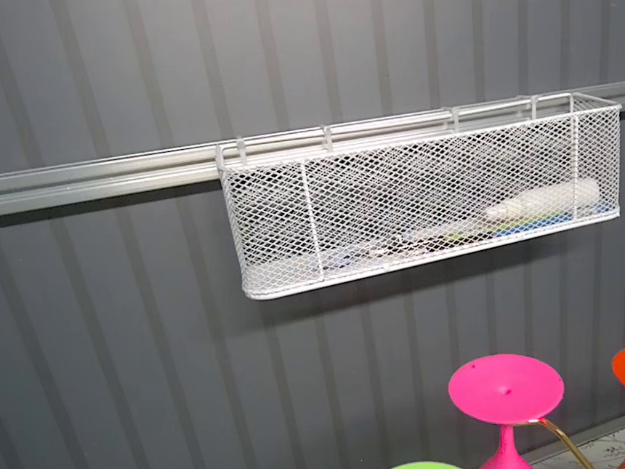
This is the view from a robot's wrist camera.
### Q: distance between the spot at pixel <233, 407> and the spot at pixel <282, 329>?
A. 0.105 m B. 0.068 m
A.

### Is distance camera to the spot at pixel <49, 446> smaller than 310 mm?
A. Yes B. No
B.

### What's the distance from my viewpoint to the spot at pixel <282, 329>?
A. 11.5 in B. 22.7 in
B.

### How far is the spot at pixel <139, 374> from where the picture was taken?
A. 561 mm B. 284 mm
A.

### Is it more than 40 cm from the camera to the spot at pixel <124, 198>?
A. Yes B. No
A.

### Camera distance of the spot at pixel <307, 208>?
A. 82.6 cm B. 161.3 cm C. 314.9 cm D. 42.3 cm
D.

